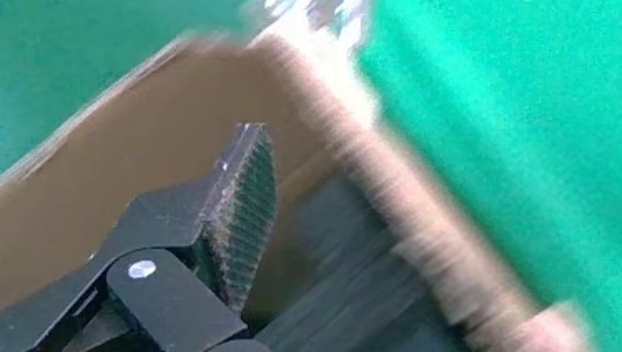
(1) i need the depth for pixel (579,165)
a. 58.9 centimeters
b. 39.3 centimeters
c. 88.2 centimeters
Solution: b
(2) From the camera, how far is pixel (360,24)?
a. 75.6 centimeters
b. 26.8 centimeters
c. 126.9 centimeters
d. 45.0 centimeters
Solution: d
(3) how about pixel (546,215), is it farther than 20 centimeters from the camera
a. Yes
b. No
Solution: a
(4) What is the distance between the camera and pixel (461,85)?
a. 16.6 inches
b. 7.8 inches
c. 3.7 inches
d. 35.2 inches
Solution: a
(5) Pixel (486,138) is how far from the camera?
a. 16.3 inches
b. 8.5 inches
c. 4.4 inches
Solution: a
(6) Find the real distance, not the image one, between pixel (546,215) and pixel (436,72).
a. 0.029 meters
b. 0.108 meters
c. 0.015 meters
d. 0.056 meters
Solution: b
